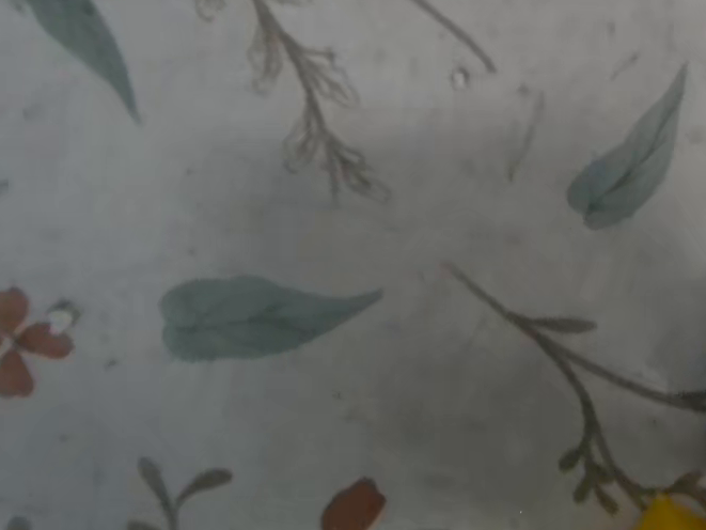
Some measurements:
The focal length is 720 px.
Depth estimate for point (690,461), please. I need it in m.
0.108 m.

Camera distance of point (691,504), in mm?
109 mm.

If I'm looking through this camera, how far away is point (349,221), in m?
0.111 m.

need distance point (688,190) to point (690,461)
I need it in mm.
42 mm.

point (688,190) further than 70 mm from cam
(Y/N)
Y.

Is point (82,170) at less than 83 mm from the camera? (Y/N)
N.

